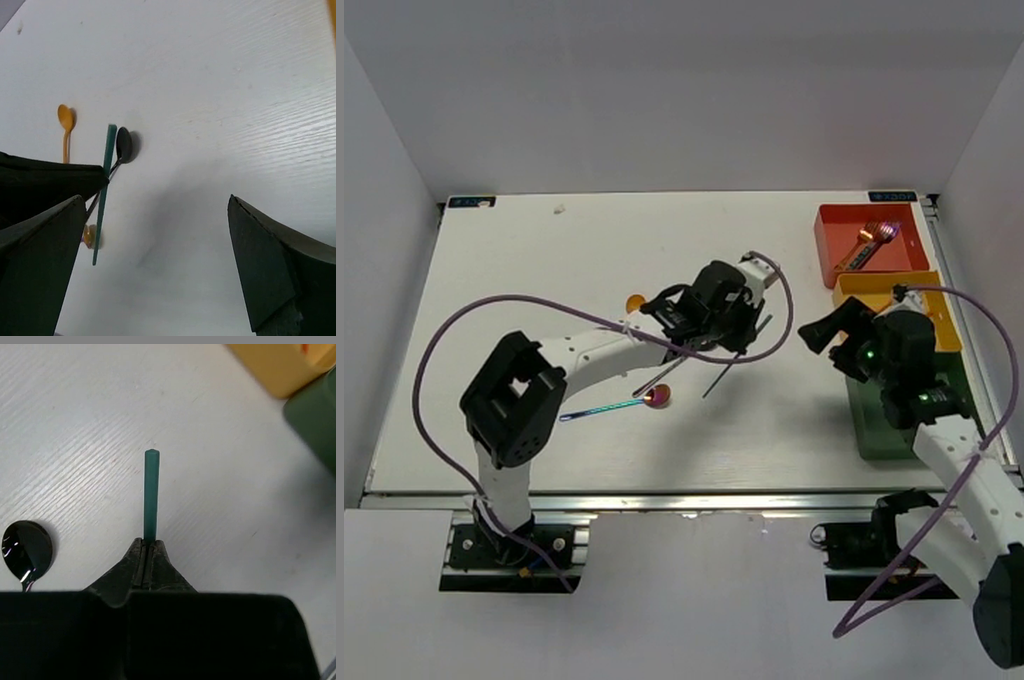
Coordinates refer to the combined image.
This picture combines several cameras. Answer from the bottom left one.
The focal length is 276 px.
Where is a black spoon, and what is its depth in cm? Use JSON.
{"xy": [27, 547], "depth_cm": 21.4}
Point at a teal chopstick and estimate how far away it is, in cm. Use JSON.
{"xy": [151, 494], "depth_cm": 13.9}
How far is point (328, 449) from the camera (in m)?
0.256
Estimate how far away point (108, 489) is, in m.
0.243
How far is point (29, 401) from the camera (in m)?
0.232
